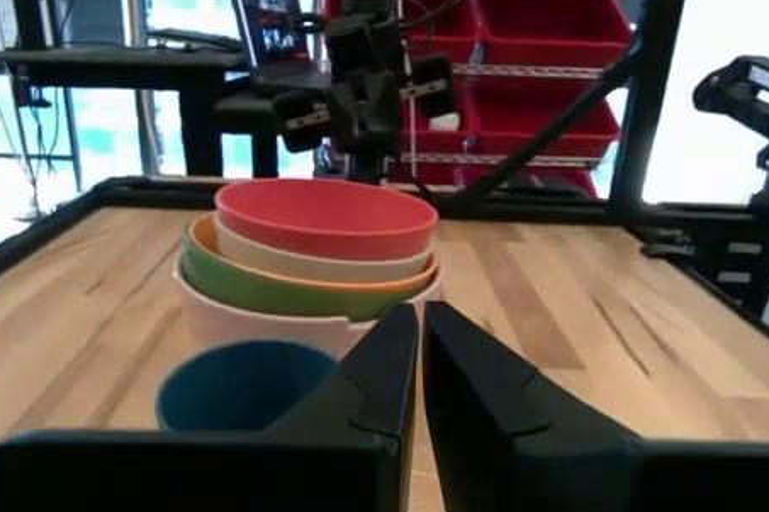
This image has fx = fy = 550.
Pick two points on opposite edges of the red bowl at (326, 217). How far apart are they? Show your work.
True size ≈ 13.1 cm
Edge pixels: (218, 207), (433, 229)
Size in pixels = sqrt((433 - 218)^2 + (229 - 207)^2) = 216 px
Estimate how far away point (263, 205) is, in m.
0.402
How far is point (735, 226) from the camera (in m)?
0.788
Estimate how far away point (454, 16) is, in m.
2.299
